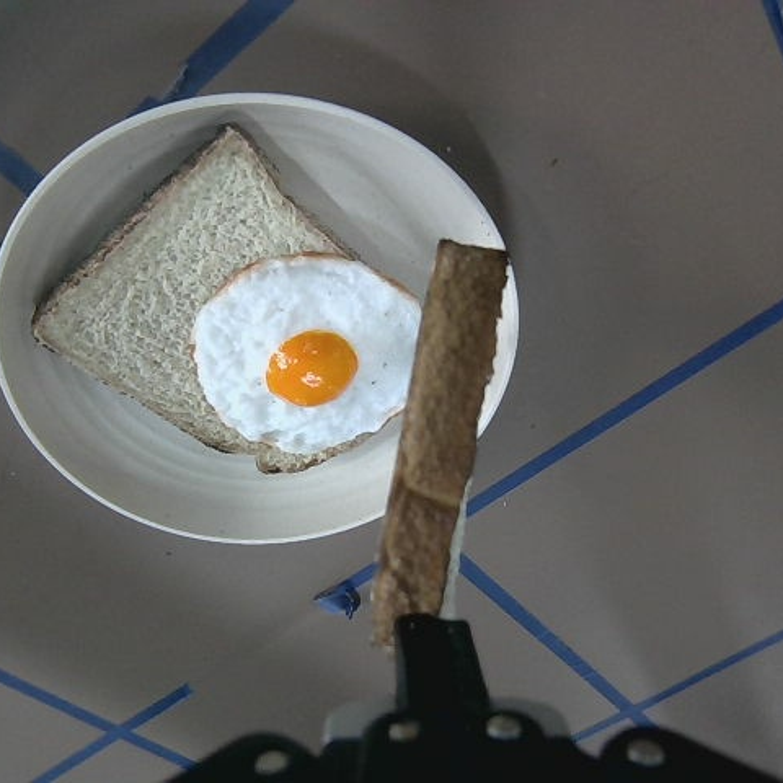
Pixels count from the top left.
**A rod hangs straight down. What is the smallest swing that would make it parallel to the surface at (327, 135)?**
44 deg.

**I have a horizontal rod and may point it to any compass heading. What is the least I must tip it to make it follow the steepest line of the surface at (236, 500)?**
37 deg.

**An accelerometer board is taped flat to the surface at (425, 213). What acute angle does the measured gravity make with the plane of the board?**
54 deg.

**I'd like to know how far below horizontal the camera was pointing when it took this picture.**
54 deg.

